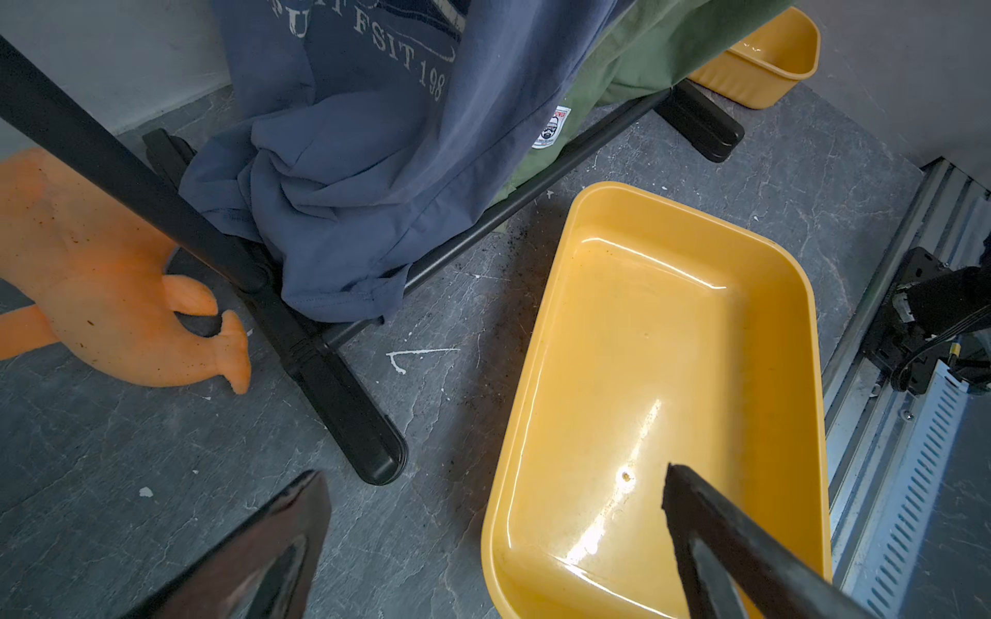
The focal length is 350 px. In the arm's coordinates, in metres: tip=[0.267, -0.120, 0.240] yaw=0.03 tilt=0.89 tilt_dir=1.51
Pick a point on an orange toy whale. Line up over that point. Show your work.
Orange toy whale: at (84, 256)
Spot straight below the gripper: (466, 470)
Error right in the picture ~ -0.282 m
Error up in the picture ~ 0.135 m
Picture right, in the arm's axes = (cos(yaw), sin(yaw)) = (cos(0.03), sin(0.03)) = (1.000, 0.030)
Picture up, in the arm's axes = (-sin(yaw), cos(yaw)) = (-0.030, 1.000)
Move = error right * picture right + error up * picture up = -0.282 * (1.000, 0.030) + 0.135 * (-0.030, 1.000) = (-0.286, 0.127) m
New position = tip + move = (0.267, -0.120) + (-0.286, 0.127) = (-0.019, 0.007) m
Distance to move = sqrt((-0.286)**2 + 0.127**2) = 0.313 m
Already lined up (within 0.02 m)? 0.313 >= 0.02, so no
